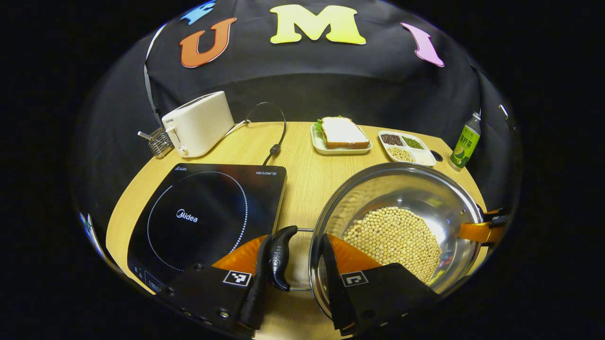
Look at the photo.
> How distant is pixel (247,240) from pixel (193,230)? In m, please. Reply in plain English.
Going straight from pixel (193,230) to pixel (247,240) covers 0.080 metres.
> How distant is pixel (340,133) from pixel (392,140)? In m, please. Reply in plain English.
Going straight from pixel (392,140) to pixel (340,133) covers 0.157 metres.
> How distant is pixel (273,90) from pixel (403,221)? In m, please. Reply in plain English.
Going straight from pixel (403,221) to pixel (273,90) covers 0.555 metres.
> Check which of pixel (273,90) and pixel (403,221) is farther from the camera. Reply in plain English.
Checking pixel (273,90) against pixel (403,221), the farther from the camera turns out to be pixel (273,90).
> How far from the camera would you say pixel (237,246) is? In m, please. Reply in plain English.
The distance from the camera to pixel (237,246) is 0.137 metres.
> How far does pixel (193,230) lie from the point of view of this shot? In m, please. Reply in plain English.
Pixel (193,230) has a depth from the camera of 0.144 metres.
